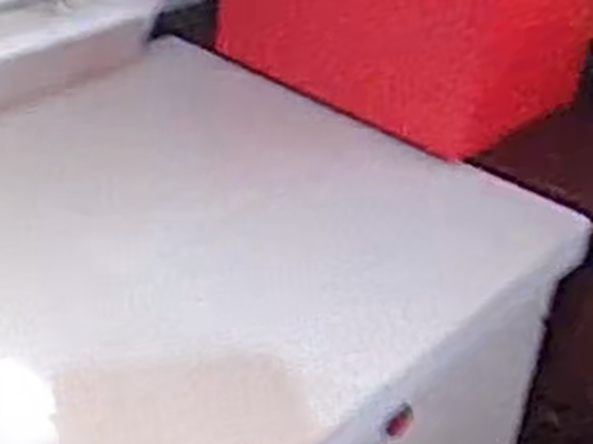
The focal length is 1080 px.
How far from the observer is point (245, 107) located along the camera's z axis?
2.733 feet

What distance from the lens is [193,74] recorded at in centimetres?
84.4

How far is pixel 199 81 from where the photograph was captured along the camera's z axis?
0.84 meters

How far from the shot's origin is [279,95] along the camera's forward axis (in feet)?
2.69

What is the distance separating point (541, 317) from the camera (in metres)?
0.72

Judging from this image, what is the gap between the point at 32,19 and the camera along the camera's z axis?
63.9cm

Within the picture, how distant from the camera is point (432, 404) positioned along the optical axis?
0.62 metres

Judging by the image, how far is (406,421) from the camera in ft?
1.98

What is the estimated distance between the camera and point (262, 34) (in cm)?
81.6
